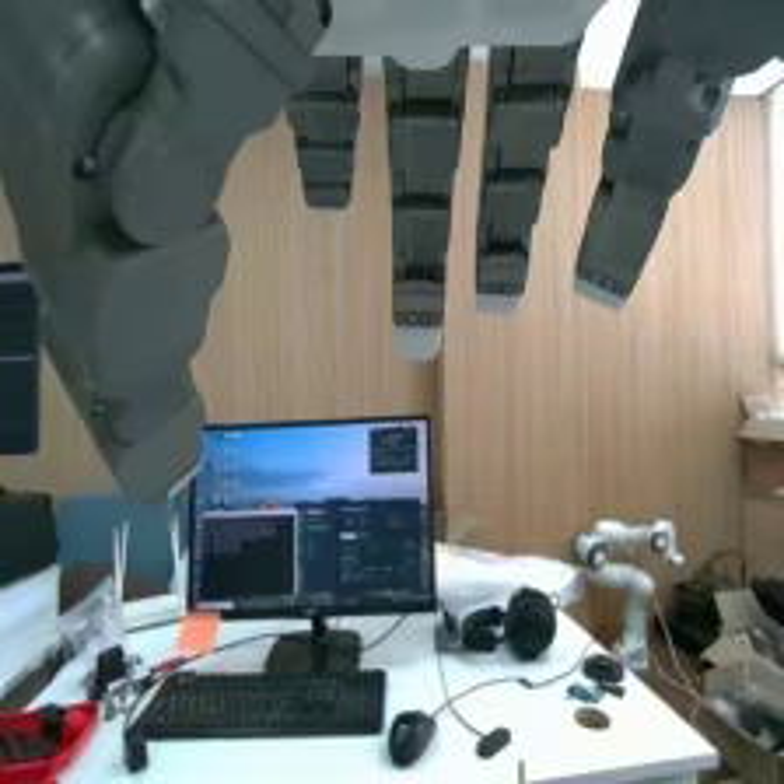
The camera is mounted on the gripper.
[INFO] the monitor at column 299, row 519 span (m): 0.528
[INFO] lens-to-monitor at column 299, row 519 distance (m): 1.061
